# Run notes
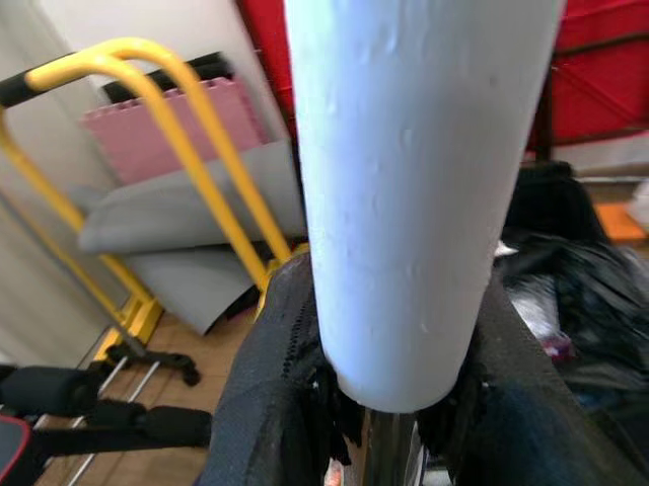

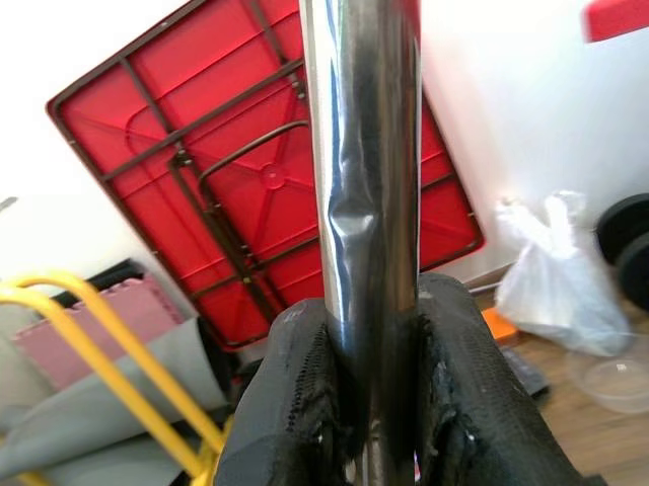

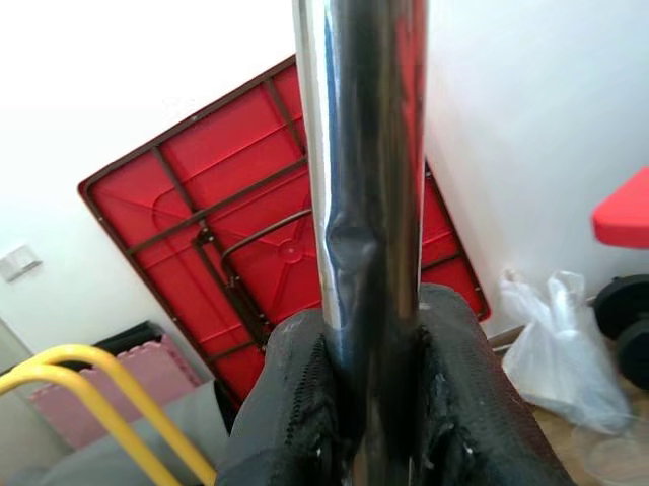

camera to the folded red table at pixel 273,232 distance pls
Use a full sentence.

Relative to the camera, the folded red table at pixel 273,232 sits at a depth of 110 cm.

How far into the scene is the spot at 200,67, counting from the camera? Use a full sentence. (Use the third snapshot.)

From the lens, the spot at 200,67 is about 100 cm away.

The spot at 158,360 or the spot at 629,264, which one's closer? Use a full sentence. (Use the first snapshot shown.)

Weighing the spot at 629,264 against the spot at 158,360 for camera distance, the nearer is the spot at 629,264.

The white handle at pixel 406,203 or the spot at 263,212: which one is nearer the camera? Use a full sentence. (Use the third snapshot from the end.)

Of the white handle at pixel 406,203 and the spot at 263,212, the lower depth value goes to the white handle at pixel 406,203.

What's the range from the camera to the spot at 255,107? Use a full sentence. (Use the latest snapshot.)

The spot at 255,107 appears at a camera distance of 100 cm.

